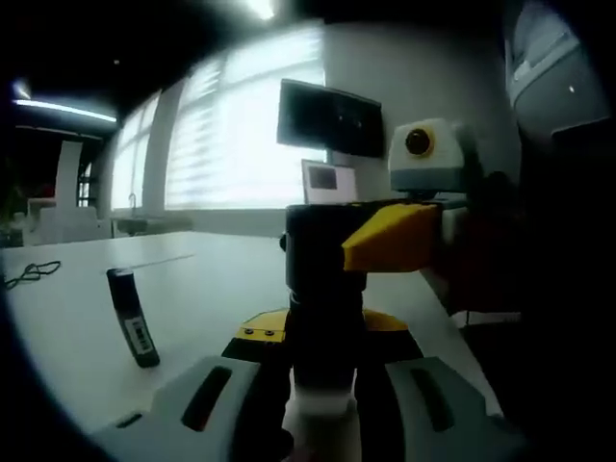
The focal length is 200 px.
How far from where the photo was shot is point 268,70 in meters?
1.446

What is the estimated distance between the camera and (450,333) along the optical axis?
153 millimetres

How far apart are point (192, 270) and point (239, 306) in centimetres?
20.5

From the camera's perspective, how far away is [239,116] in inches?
59.45

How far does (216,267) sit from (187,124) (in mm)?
2086

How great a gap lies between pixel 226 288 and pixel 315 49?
1.948m

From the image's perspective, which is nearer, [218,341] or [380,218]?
[380,218]

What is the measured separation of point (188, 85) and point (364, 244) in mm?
2911

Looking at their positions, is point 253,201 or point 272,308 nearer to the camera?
point 272,308

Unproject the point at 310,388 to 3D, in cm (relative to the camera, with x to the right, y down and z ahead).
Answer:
(-0.3, 8.8, 8.4)

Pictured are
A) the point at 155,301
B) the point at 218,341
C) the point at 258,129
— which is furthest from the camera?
the point at 258,129

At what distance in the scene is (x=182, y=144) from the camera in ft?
5.599

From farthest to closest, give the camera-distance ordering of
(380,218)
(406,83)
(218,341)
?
(406,83) > (218,341) > (380,218)

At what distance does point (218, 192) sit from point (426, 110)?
5.603ft

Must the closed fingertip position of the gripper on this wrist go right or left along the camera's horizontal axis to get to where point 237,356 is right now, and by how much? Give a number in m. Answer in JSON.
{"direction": "left", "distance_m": 0.029}

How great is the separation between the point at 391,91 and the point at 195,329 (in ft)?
5.082

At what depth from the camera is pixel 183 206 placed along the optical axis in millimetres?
1689

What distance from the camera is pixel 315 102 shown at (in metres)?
0.917

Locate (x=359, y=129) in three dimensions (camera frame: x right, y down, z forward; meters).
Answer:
(0.242, -0.521, 1.025)

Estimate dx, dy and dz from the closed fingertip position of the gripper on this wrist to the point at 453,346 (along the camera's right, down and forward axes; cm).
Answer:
(13.0, 6.3, 0.6)

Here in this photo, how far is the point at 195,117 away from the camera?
1665 millimetres

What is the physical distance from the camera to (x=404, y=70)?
3.562ft

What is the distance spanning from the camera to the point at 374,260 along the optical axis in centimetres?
6.9

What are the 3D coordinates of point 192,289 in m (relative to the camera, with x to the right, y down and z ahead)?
(-0.200, 0.106, 0.279)

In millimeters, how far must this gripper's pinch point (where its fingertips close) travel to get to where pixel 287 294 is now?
187

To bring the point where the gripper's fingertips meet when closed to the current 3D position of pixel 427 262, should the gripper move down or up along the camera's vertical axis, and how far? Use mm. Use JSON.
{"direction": "up", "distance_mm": 32}
